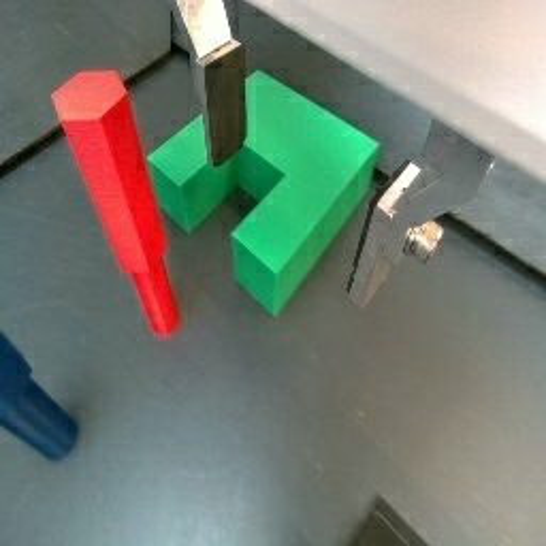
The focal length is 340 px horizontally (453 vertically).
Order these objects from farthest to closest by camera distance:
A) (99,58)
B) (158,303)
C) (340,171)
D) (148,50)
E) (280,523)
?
1. (148,50)
2. (99,58)
3. (340,171)
4. (158,303)
5. (280,523)

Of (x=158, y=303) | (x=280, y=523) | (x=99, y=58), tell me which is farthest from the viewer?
(x=99, y=58)

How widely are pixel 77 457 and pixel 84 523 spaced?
2.2cm

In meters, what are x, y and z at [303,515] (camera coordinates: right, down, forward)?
(0.016, 0.075, 0.139)

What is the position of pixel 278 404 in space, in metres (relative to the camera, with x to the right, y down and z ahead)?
(0.006, 0.046, 0.161)

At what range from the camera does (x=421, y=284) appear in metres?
0.194

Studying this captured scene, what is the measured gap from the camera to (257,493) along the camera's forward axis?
143 millimetres

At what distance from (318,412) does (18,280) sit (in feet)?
0.585

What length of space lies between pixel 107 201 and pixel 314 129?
0.137 m

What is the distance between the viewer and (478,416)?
0.159 metres

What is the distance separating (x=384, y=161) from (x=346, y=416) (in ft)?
0.435

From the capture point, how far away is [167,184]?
19.4cm

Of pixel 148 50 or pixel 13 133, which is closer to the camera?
pixel 13 133

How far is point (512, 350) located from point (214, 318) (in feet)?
0.523

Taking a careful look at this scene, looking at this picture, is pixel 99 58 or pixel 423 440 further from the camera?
pixel 99 58

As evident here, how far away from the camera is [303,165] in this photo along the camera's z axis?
19.4 centimetres

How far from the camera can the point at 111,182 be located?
110 mm

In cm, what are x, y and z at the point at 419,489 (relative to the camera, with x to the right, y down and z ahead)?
(6.6, 7.0, 14.4)

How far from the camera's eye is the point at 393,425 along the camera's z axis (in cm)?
15.7

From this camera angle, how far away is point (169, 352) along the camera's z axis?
0.564 feet

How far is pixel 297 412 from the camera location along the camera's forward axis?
0.159 m

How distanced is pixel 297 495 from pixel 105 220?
114 millimetres
